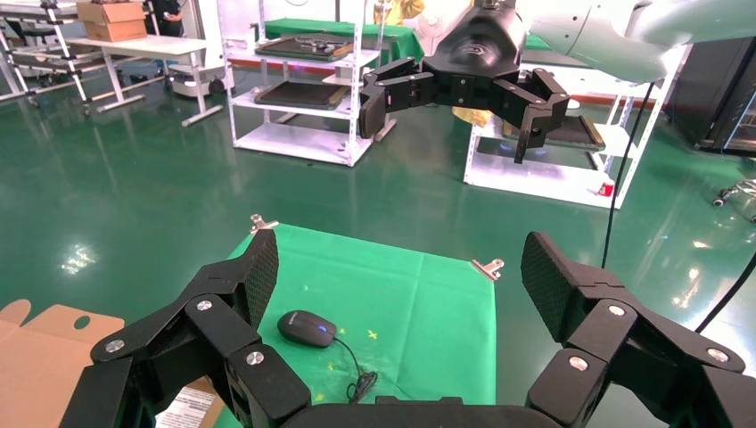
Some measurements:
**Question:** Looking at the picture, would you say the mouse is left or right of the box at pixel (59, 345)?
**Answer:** right

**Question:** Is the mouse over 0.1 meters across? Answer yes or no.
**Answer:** no

